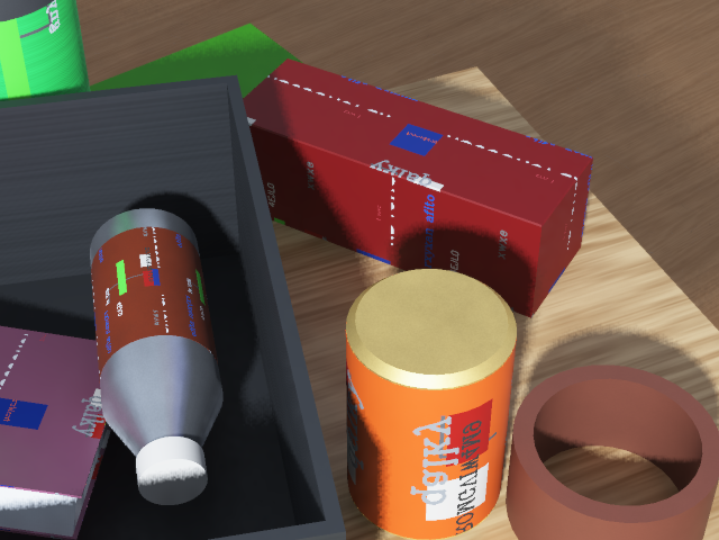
Operator: Estimate the true distance between the box located at <417, 182> and the can located at <428, 402>. (in cm)
Robot: 19.1 cm.
Operator: From where the camera stands, is the box located at <417, 182> or the bottle located at <155, 349> closer?
Robot: The bottle.
Operator: What's the depth to the can located at <428, 402>? (in cm)
Robot: 57.2 cm.
Operator: What's the depth to the point at <536, 497>? (in cm)
Robot: 60.8 cm.
Operator: Does the point at <97, 302> or the point at <396, 262> sit farther from the camera?
Robot: The point at <396, 262>.
